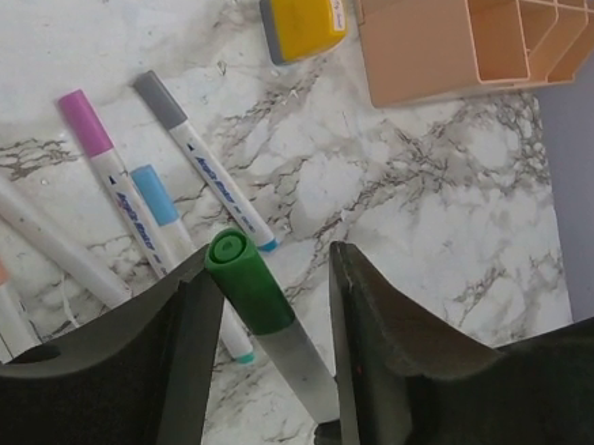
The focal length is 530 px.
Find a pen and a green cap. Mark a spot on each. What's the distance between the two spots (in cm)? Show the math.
Pen: at (150, 86), depth ≈ 27.1 cm
Green cap: at (237, 268), depth ≈ 12.6 cm
Difference in the image plane ≈ 9.4 cm
Depth difference = 27.1 − 12.6 = 14.5 cm
Total distance = √(difference in the image plane² + depth difference²) = √(9.4² + 14.5²) = 17.3 cm
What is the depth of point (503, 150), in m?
0.557
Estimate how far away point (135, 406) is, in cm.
7.0
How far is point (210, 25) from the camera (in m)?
0.309
